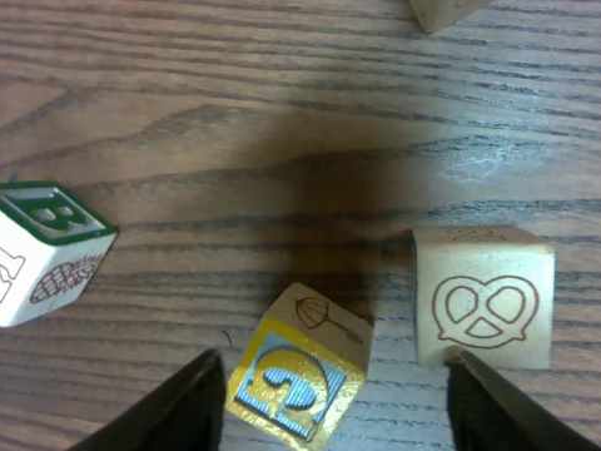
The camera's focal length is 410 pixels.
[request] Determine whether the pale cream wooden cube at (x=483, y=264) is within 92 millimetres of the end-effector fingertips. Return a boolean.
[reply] True
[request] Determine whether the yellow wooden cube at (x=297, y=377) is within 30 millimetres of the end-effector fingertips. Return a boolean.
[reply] True
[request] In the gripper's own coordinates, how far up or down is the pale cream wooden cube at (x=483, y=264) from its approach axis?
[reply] Up 26 millimetres
